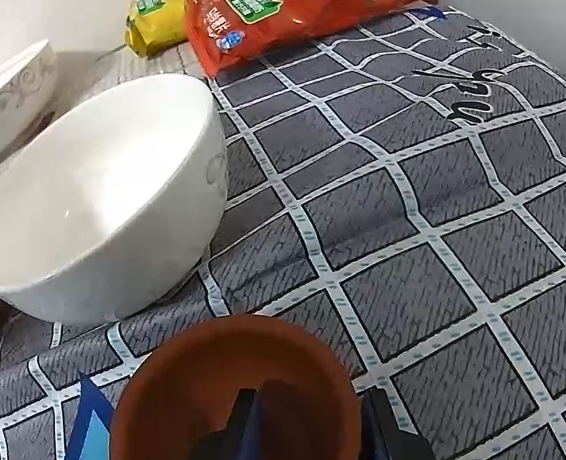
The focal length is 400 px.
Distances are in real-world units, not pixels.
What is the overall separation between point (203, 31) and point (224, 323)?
0.240 metres

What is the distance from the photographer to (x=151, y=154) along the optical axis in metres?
0.189

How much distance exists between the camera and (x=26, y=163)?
178 mm

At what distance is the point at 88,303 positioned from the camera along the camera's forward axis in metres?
0.124

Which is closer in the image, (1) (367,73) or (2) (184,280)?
(2) (184,280)

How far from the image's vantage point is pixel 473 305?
125 millimetres

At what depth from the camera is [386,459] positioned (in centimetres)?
7.6

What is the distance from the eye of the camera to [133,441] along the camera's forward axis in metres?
0.101

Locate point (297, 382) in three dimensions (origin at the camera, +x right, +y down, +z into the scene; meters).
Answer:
(0.004, 0.043, 0.110)

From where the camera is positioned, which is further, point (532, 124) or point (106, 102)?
point (106, 102)

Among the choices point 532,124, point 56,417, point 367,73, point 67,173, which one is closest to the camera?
point 56,417

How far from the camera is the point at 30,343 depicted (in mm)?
169

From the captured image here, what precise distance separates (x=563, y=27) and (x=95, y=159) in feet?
1.408

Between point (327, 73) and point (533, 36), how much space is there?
11.19 inches

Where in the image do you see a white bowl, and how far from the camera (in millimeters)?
(101, 207), 190 millimeters

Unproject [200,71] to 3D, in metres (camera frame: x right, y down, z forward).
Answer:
(-0.066, -0.127, 0.298)

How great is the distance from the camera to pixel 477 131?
0.165m

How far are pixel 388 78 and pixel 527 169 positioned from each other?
0.353 feet
